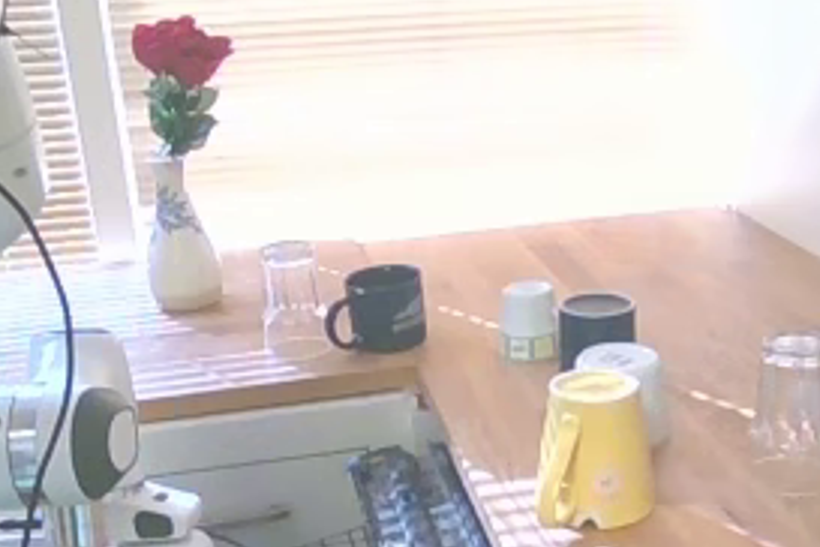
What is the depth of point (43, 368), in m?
0.922
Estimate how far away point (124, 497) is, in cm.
98.5
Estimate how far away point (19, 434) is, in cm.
86.6
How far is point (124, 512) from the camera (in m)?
0.977
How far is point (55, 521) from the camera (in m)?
0.975
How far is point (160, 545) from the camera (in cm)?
99.1
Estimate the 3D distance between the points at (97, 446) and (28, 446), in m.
0.048
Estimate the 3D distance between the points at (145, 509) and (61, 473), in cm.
12.1
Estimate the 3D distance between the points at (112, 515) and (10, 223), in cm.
29.8
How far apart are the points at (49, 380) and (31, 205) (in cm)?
17.9
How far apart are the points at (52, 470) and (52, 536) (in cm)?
13.2
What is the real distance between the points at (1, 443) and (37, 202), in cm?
19.5
